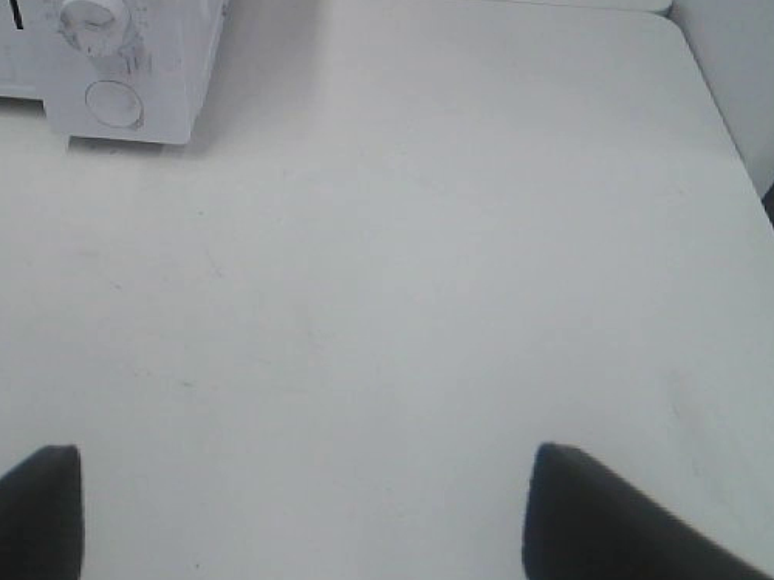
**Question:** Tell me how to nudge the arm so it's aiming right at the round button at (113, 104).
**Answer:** Left: 4.5 in; up: 0.5 in

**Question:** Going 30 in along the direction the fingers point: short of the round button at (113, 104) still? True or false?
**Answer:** False

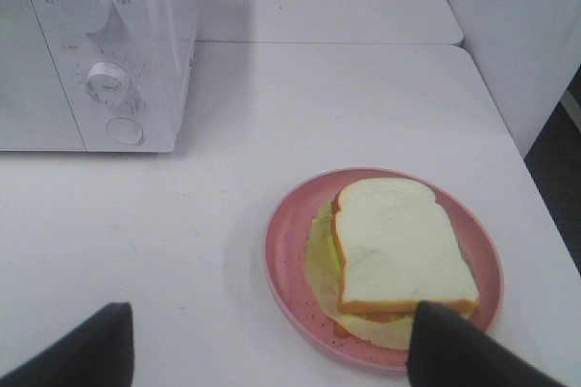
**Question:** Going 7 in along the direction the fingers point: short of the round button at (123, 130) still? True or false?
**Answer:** True

